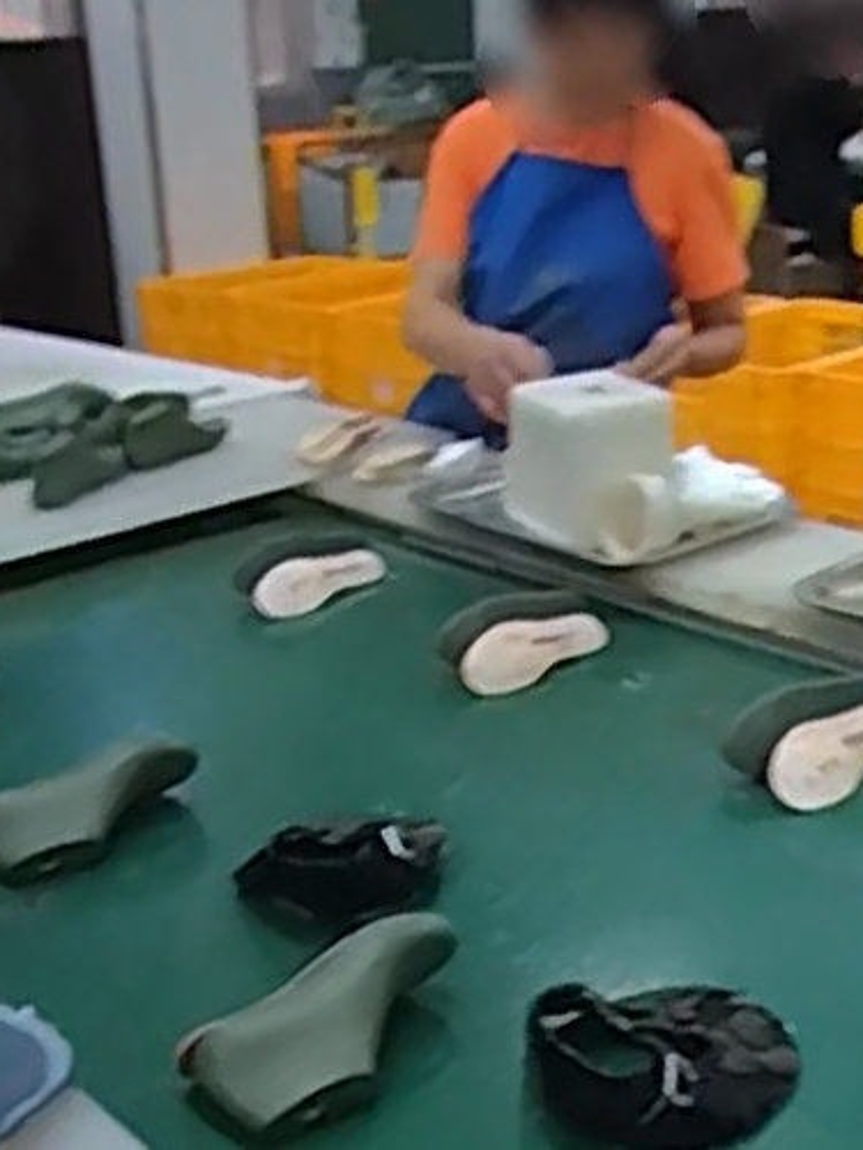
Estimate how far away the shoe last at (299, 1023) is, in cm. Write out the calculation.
Opposite edges: (202, 1100), (458, 940)
True size ~ 17.8 cm
Size in pixels = sqrt((458 - 202)**2 + (1100 - 940)**2) = 302 px
Focal length ~ 1550 px
Distance = focal length * true size / size in pixels = 1550 * 17.8 / 302 = 91.4 cm
